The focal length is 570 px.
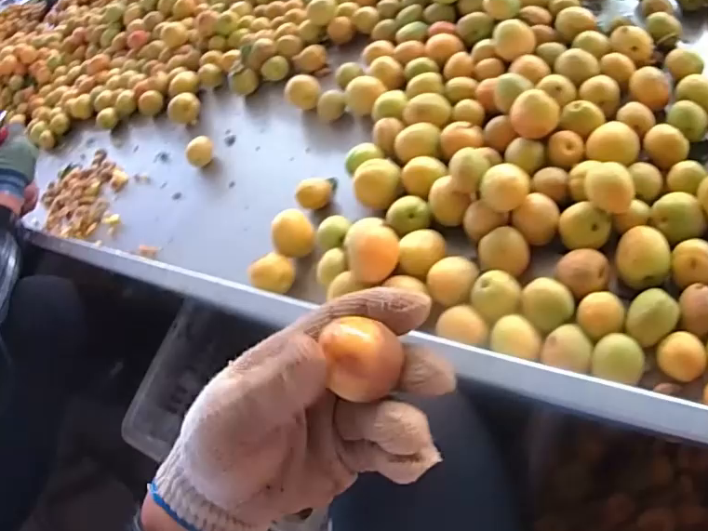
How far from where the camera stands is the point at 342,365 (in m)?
0.236

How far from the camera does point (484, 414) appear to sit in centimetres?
42.8

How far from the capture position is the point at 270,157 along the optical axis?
73.0 cm

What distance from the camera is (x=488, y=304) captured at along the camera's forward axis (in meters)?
0.467

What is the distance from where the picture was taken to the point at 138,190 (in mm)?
824

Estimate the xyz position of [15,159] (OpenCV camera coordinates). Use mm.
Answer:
(-488, -159, 709)

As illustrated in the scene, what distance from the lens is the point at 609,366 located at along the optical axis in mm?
392

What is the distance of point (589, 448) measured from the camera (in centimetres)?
62.1

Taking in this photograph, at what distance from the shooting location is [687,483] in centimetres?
53.9

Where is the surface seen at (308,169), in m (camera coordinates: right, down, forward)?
(-0.056, -0.119, 0.697)

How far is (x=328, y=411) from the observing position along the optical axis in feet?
0.895
